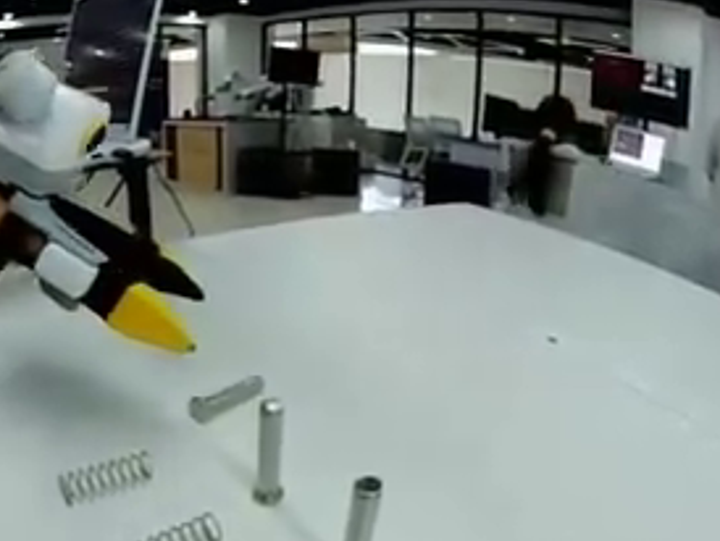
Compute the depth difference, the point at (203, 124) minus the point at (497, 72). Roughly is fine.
-104 centimeters
